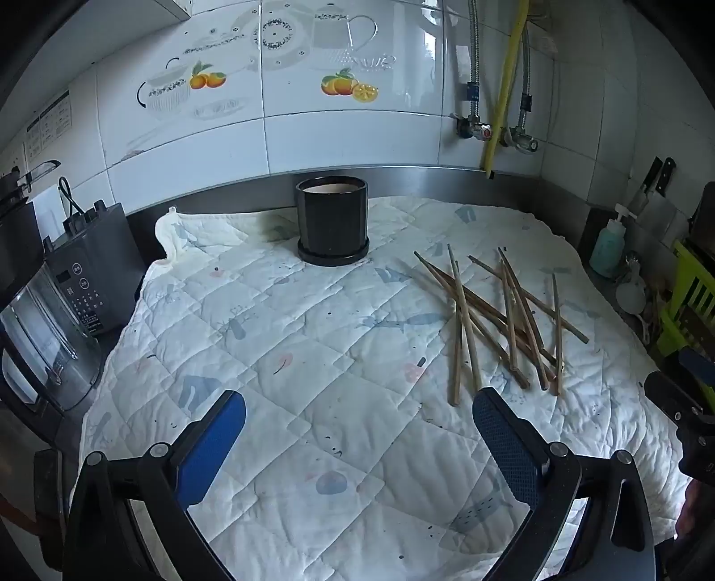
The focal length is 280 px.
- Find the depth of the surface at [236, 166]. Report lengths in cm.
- roughly 40.3 cm
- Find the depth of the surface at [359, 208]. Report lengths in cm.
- roughly 36.5 cm
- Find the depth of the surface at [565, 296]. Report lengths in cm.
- roughly 34.0 cm
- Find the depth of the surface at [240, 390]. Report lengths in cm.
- roughly 23.6 cm
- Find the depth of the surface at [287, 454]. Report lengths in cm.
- roughly 19.2 cm
